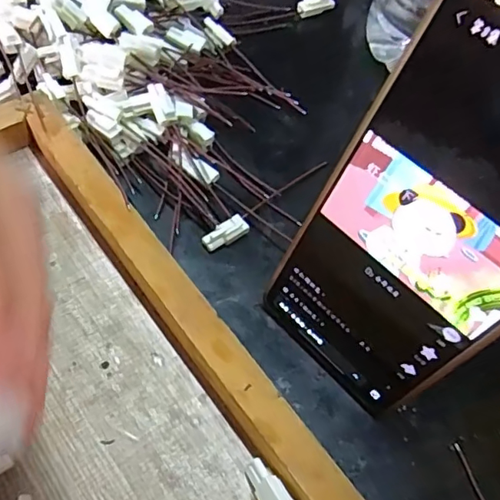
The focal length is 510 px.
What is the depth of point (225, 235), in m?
0.275
